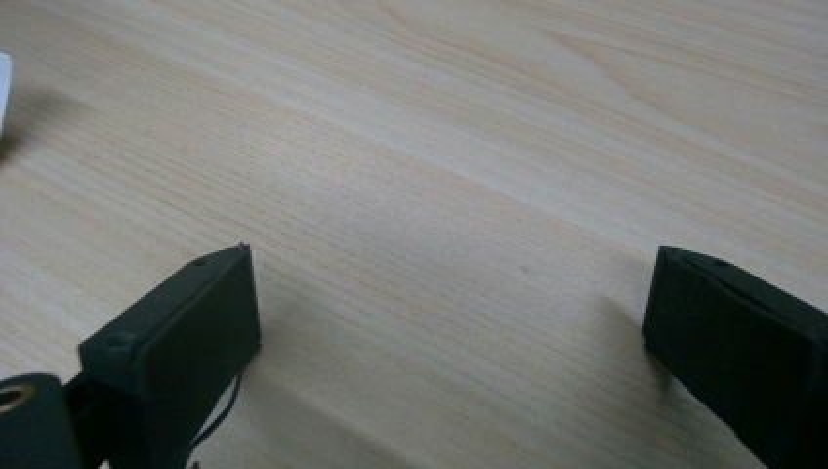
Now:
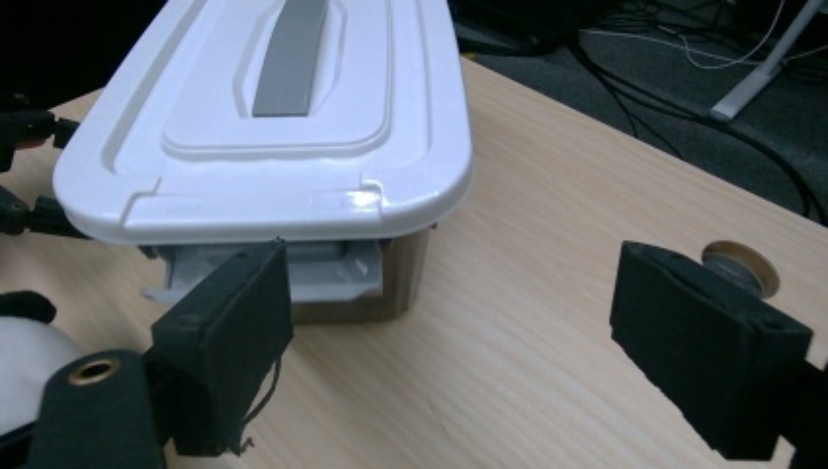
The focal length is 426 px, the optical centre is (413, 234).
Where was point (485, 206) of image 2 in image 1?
out of view
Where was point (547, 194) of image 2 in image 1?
out of view
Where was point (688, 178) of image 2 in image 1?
out of view
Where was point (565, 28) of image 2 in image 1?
out of view
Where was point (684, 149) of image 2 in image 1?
out of view
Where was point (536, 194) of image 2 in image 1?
out of view
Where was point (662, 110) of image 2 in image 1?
out of view
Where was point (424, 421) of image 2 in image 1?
out of view
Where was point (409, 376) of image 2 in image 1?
out of view
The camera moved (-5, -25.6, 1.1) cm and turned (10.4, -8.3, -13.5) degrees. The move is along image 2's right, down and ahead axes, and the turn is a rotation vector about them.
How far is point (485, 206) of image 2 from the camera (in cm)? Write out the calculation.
Same point in image 1: out of view, so can't triangulate
Depth ≈ 33.2 cm
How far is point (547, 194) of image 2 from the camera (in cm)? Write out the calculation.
Same point in image 1: out of view, so can't triangulate
Depth ≈ 34.0 cm
